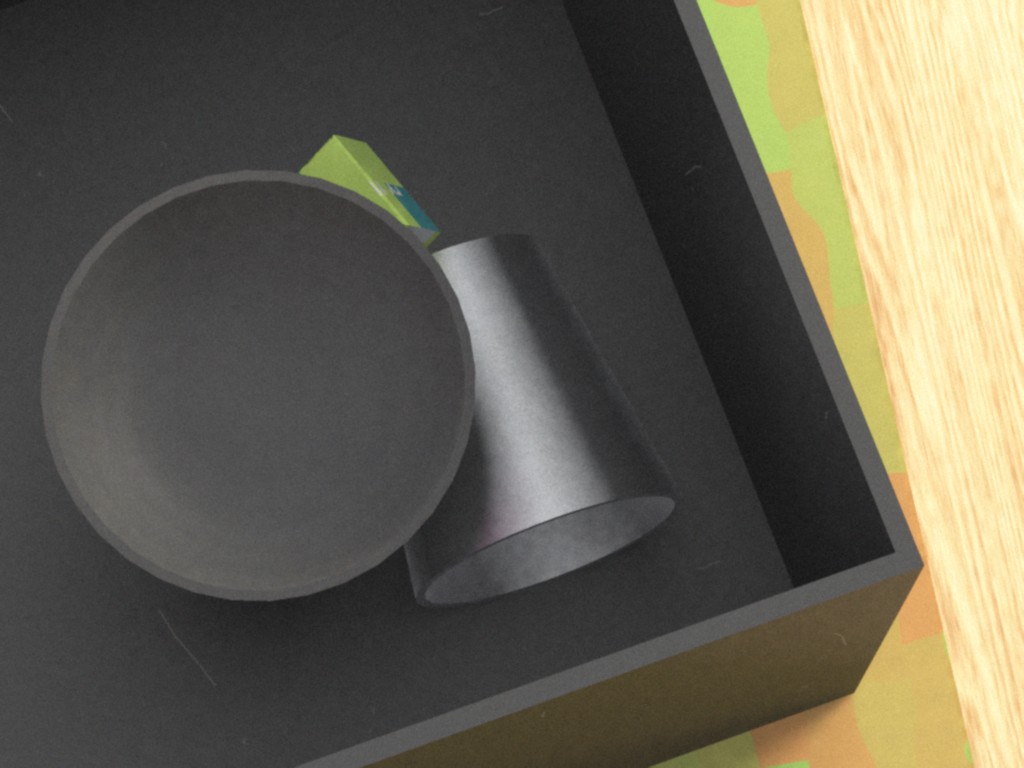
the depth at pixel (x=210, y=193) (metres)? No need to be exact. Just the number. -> 1.3
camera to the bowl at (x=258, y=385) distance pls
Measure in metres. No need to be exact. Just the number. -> 1.3
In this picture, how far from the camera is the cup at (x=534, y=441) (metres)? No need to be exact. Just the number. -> 1.3
